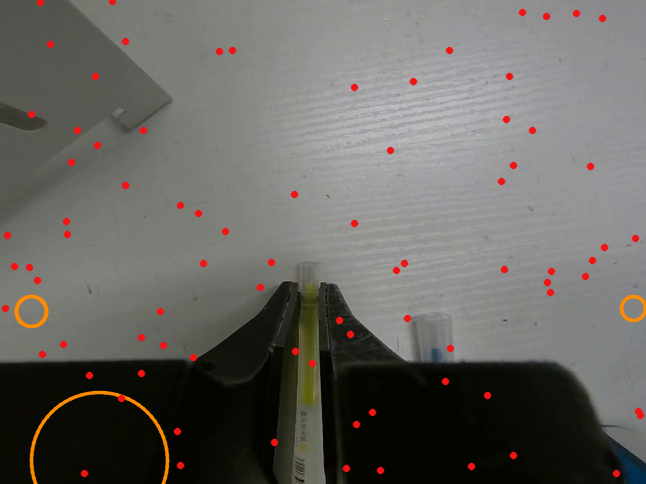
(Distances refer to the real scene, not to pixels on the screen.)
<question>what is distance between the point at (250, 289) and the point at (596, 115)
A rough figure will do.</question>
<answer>about 15 centimetres</answer>
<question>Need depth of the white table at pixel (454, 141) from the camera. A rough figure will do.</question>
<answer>about 15 centimetres</answer>
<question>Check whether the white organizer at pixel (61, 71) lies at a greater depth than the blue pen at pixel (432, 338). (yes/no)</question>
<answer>no</answer>
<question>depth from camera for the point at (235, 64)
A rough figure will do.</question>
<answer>about 14 centimetres</answer>
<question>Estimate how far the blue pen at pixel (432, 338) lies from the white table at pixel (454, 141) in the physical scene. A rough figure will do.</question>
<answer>about 8 centimetres</answer>
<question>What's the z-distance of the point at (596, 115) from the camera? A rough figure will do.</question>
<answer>about 15 centimetres</answer>
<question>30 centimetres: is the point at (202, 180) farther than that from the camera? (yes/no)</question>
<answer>no</answer>
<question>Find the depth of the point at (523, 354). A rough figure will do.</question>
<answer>about 16 centimetres</answer>
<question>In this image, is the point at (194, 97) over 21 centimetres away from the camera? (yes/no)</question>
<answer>no</answer>
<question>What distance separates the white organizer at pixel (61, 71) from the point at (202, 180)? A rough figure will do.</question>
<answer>about 6 centimetres</answer>
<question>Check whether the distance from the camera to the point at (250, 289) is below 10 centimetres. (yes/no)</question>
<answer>no</answer>
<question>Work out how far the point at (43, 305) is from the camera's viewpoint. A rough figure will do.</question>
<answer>about 14 centimetres</answer>
